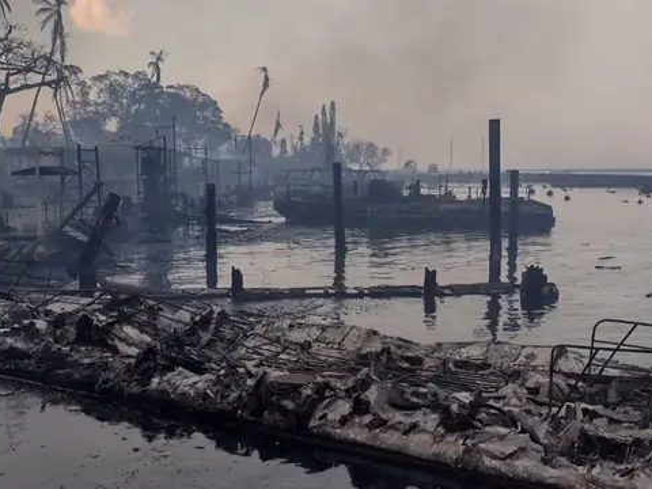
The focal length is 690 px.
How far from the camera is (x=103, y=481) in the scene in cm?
1014

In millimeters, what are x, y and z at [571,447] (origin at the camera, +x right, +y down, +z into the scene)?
(3413, 2826, 9522)

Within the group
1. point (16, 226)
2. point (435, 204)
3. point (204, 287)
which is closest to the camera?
point (204, 287)

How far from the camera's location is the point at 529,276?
2420cm

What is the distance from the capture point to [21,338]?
15.8m

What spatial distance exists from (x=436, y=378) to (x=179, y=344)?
5628mm

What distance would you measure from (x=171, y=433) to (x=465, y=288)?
15069 mm

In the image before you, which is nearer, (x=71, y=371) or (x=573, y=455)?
(x=573, y=455)

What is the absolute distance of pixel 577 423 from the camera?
968 cm

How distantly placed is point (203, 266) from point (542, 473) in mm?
25072

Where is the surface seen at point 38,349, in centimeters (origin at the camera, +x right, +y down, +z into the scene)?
(-626, 230, 1506)

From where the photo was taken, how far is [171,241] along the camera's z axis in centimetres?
4071

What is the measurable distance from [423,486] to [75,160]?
163ft

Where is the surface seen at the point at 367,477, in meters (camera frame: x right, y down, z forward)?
(0.64, 3.58, 10.56)

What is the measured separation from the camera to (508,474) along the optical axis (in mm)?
9634

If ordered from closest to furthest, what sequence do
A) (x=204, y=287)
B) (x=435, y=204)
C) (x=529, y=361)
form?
(x=529, y=361), (x=204, y=287), (x=435, y=204)

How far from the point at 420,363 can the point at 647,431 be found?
4.85 metres

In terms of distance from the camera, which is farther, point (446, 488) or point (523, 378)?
point (523, 378)

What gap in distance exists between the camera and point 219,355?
47.7 feet

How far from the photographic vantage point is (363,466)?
10.8 m

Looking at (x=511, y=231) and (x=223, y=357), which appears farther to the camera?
(x=511, y=231)

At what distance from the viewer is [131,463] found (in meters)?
10.8

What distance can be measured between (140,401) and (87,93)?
241ft
